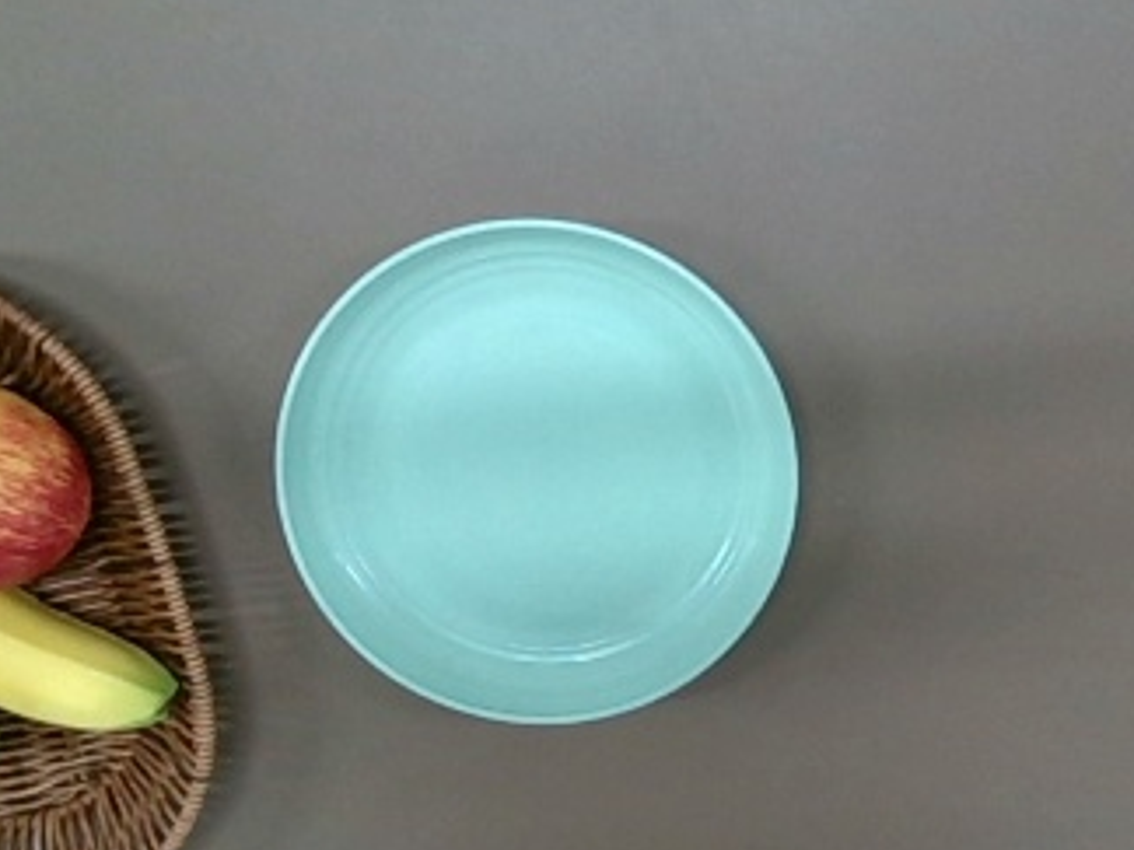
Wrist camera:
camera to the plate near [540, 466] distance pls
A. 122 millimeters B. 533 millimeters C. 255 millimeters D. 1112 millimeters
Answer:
B
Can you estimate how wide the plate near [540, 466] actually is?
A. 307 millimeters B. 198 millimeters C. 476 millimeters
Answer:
B
